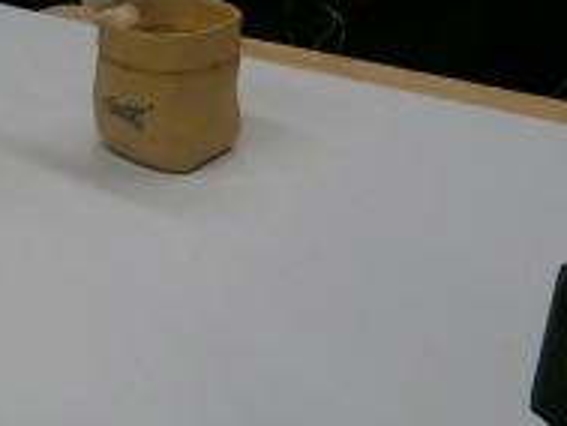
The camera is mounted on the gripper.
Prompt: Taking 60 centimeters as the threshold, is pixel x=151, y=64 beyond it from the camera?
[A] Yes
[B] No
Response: [B]

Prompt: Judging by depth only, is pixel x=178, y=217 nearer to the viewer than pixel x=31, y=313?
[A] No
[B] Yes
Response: [A]

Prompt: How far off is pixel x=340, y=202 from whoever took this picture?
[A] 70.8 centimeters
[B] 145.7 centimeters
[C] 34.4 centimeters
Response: [C]

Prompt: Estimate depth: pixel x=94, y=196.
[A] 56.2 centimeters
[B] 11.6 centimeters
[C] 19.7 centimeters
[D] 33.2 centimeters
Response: [D]

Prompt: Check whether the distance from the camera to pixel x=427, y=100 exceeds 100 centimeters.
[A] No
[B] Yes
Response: [A]

